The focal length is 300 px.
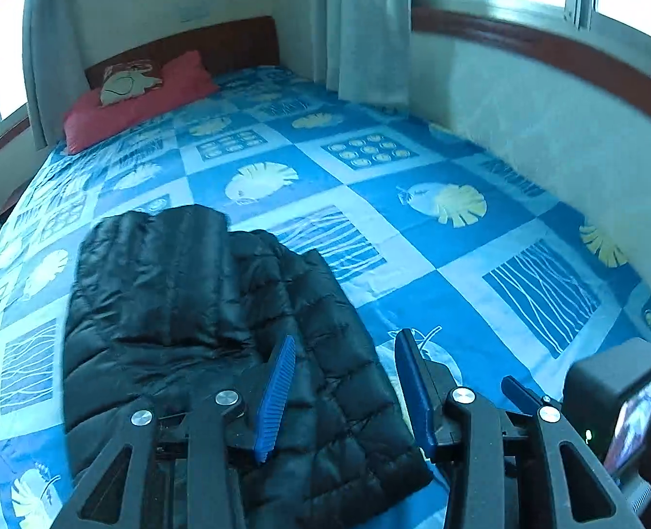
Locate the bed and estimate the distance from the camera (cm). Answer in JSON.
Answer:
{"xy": [391, 193], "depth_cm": 47.8}

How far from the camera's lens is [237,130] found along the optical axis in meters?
0.742

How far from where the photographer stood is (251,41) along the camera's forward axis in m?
1.343

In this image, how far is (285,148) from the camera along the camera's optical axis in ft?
2.062

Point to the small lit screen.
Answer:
[633, 422]

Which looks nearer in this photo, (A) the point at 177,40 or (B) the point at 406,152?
(B) the point at 406,152

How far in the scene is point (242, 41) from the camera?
1321 millimetres

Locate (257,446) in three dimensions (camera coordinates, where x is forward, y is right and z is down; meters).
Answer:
(0.064, -0.018, 0.045)

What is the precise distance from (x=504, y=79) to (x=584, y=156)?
236mm

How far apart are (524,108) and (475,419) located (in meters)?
0.651

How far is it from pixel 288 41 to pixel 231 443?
171.8 cm

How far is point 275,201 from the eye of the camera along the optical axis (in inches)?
18.74

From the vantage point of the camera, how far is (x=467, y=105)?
0.583 m

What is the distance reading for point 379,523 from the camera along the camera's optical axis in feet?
0.560

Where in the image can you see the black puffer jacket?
[206, 330]

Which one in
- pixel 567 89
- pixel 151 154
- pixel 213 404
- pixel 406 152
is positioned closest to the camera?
pixel 213 404

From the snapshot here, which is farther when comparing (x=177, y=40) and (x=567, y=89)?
(x=177, y=40)

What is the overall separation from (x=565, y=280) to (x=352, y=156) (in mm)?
458

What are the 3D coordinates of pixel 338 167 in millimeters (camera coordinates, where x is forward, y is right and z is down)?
(546, 22, -184)

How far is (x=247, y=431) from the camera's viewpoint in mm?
67
